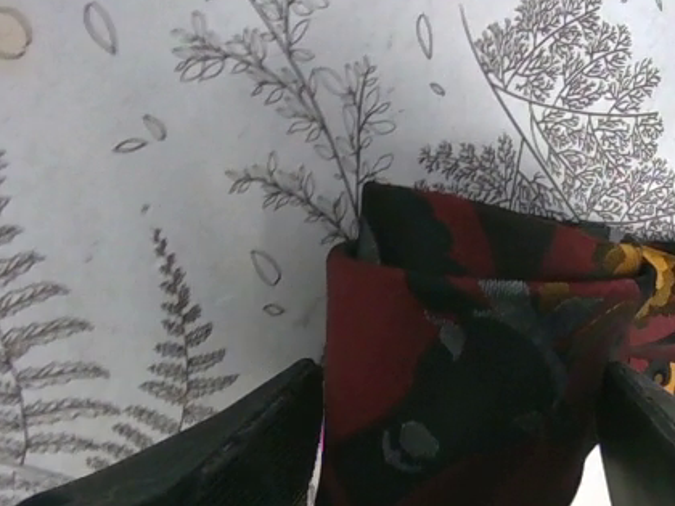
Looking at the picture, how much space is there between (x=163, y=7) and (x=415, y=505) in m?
0.099

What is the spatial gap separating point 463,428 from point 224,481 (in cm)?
4.7

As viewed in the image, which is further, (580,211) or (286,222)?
(580,211)

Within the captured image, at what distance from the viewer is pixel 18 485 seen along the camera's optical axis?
13.7 centimetres

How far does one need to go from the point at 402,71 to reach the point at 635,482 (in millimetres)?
94

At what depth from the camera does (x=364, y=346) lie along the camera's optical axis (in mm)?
120

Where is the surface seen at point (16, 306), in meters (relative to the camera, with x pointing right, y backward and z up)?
(-0.055, -0.131, -0.010)

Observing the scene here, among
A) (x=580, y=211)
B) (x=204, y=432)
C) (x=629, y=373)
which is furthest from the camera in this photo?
(x=580, y=211)

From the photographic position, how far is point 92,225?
0.437 ft

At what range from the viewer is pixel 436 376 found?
0.387 ft

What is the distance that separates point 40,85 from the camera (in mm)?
126

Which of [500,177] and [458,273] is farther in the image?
[500,177]

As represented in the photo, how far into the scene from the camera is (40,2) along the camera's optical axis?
12.4 centimetres

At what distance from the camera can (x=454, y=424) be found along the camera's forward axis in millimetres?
120

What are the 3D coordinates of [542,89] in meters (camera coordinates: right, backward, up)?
(0.049, -0.163, 0.039)

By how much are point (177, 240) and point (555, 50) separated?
3.80 inches

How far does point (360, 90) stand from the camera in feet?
0.481

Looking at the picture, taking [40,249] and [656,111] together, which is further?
[656,111]

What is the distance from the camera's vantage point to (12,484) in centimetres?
13.7

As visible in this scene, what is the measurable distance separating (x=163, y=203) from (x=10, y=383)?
0.136ft

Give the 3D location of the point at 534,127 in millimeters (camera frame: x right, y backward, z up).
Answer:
(48, -164, 30)

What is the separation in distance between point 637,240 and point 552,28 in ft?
0.210

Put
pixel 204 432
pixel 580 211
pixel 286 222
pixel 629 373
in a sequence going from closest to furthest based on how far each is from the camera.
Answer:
1. pixel 204 432
2. pixel 629 373
3. pixel 286 222
4. pixel 580 211
